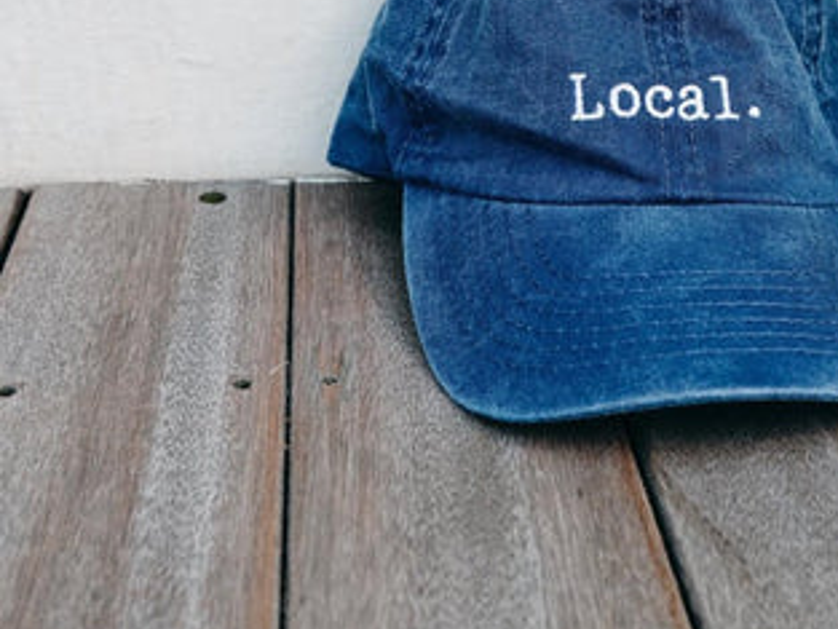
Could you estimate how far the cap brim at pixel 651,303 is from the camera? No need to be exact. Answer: It's roughly 0.74 m from the lens.
